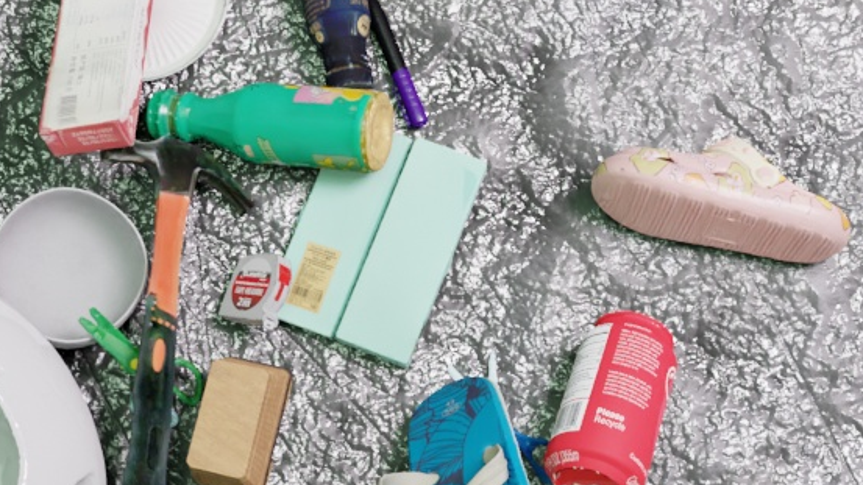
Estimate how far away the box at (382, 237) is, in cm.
119.5
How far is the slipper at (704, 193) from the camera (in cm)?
111.8
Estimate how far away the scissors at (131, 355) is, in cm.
118.3
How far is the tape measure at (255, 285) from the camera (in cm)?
119.1
